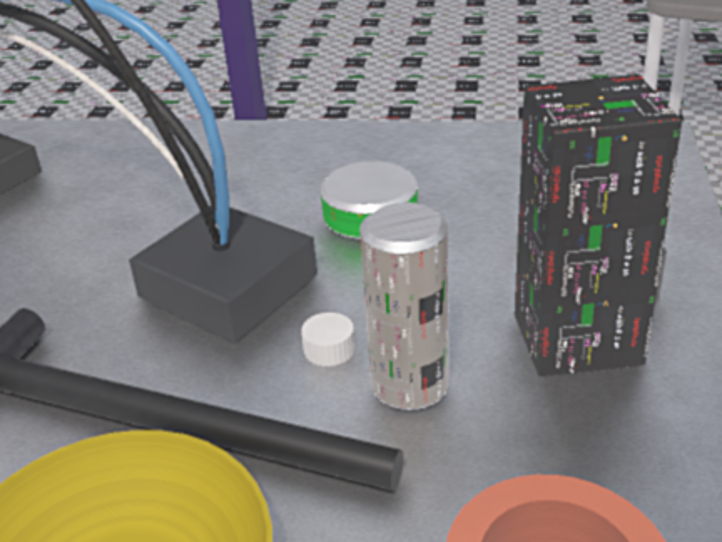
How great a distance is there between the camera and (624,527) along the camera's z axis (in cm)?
45.7

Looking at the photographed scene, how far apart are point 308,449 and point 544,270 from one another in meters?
0.185

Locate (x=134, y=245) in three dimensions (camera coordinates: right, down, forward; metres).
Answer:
(-0.201, -0.023, 0.783)

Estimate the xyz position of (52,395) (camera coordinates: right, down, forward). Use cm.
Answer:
(-21.1, 8.5, 60.5)

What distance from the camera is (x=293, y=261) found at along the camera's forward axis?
2.275ft

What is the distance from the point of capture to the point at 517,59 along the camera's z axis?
2.772m

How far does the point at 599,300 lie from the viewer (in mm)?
584

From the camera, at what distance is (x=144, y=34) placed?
0.632m

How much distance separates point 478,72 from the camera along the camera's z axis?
2708 millimetres

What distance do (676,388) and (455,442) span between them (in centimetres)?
15.4

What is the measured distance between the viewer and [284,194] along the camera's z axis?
2.750 feet

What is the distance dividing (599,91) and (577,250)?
99mm

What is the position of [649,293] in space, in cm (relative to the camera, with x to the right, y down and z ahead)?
(18.6, 1.4, 58.5)

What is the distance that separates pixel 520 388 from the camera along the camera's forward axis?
0.610 metres

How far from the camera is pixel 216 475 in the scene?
0.526m
